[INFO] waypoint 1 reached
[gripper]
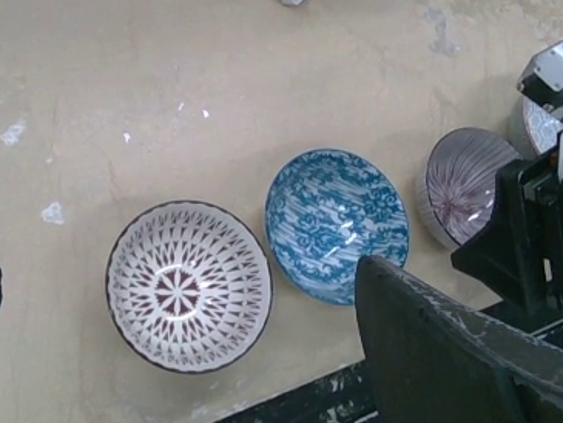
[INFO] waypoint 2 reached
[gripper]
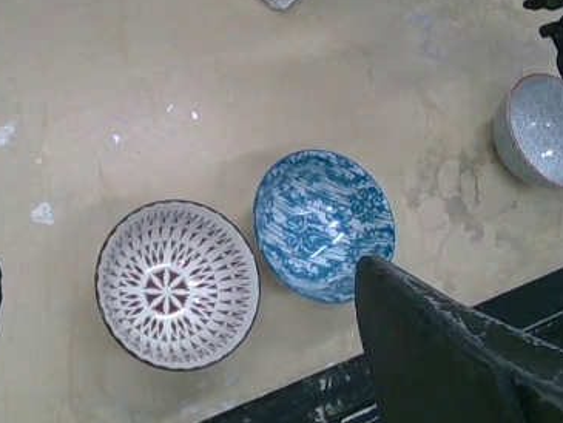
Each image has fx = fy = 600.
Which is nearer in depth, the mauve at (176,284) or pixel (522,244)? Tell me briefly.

The mauve at (176,284).

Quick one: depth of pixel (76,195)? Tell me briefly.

Around 44.8 centimetres.

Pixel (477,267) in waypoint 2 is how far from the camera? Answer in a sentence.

I'd say 58.0 centimetres.

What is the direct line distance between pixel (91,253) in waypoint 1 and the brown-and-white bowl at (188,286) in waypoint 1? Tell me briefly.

~7.6 centimetres

